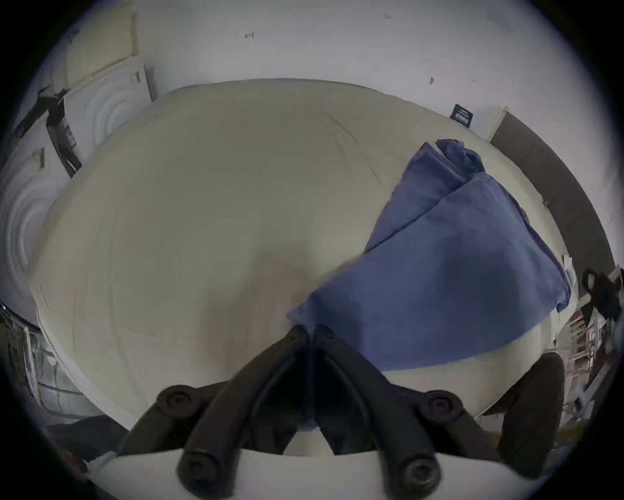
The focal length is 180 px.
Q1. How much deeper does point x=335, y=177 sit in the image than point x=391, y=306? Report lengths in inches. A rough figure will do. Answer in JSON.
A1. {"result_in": 2}

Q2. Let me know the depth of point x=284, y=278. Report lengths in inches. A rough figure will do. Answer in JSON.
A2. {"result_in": 6}

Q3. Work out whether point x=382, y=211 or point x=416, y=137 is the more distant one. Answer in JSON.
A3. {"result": "point x=416, y=137"}

